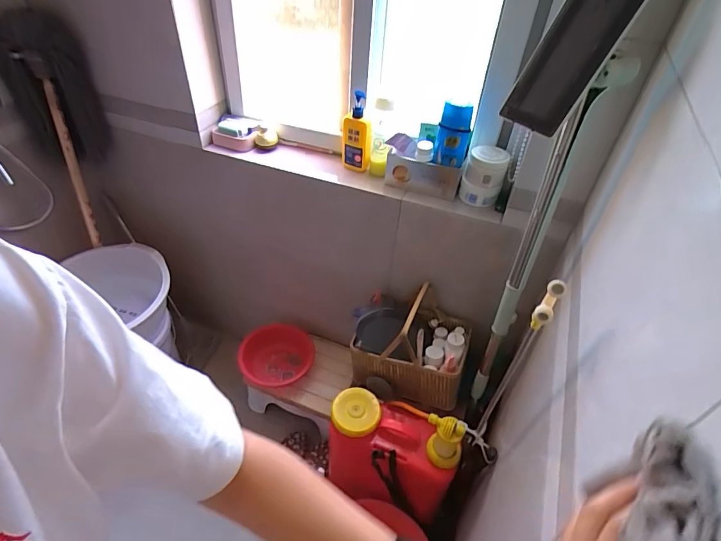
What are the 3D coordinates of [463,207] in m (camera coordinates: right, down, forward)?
(0.254, -0.157, 1.068)

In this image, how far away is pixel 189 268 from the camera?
1472 mm

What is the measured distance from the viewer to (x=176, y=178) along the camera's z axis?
1308 millimetres

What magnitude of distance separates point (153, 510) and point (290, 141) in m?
1.147

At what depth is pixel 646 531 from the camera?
0.832ft

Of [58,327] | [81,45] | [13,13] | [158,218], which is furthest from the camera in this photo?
[158,218]

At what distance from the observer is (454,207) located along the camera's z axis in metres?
1.064

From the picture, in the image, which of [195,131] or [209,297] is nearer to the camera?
[195,131]

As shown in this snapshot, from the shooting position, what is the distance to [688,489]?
0.265 m

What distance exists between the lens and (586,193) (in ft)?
2.980

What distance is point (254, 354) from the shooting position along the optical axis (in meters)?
1.431

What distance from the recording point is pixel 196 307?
1524mm

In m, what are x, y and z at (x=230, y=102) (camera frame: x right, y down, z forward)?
(-0.384, -0.494, 1.232)

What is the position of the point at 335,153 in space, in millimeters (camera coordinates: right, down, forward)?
(-71, -325, 1185)

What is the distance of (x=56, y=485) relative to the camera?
0.747ft

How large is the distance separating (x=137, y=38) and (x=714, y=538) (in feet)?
4.592

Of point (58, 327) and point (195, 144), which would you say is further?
point (195, 144)

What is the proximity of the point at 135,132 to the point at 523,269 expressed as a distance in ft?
3.799

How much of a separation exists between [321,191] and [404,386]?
571mm

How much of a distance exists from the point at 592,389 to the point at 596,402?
32 millimetres

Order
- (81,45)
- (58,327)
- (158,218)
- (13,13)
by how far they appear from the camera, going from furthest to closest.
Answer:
(158,218) → (81,45) → (13,13) → (58,327)

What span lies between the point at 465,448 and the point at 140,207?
4.151 ft
